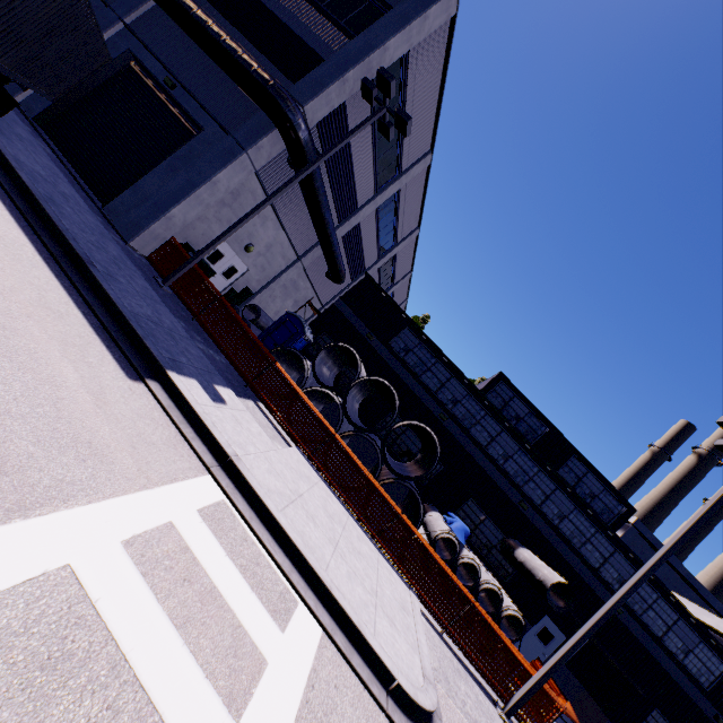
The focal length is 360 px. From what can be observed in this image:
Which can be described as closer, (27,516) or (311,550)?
(27,516)

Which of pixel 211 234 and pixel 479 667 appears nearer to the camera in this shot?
pixel 479 667

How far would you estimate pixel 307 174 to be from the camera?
530 inches

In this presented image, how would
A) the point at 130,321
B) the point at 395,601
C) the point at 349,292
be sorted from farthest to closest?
the point at 349,292 > the point at 395,601 > the point at 130,321

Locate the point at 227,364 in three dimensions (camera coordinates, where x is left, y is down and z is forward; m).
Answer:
(4.36, 0.09, 11.77)

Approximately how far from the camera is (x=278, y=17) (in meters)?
13.6

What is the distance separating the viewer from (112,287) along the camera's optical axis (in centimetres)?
742

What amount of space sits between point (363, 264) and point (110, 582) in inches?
1027

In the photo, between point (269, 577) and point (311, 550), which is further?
point (311, 550)

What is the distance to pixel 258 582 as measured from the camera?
4.78 metres

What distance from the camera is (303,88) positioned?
12680 mm

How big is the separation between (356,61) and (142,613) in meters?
16.1

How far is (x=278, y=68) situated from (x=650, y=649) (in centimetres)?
2966

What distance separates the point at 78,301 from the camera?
6332mm

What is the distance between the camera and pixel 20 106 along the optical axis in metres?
13.5

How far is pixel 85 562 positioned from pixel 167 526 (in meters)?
1.14

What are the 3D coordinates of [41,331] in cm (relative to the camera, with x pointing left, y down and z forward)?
(422, -39, 477)

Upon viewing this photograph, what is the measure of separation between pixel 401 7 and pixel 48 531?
58.7 ft

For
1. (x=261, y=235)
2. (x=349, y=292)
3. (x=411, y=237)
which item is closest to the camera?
(x=261, y=235)

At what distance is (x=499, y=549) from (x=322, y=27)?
24049 millimetres

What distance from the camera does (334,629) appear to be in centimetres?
540

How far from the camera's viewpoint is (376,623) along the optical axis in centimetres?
634

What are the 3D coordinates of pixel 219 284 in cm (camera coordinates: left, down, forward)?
(685, -374, 1747)
